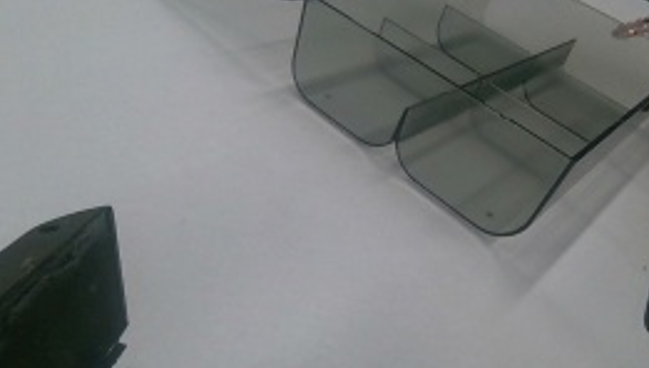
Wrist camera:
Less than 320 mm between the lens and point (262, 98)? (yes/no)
yes
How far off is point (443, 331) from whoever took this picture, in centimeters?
It's 16.0 cm away.
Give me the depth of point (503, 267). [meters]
Depth: 0.189 m.
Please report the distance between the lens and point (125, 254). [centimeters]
Around 15.3 cm.
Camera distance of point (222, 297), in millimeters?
149 mm or so.
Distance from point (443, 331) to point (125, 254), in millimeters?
I'd say 96 mm.
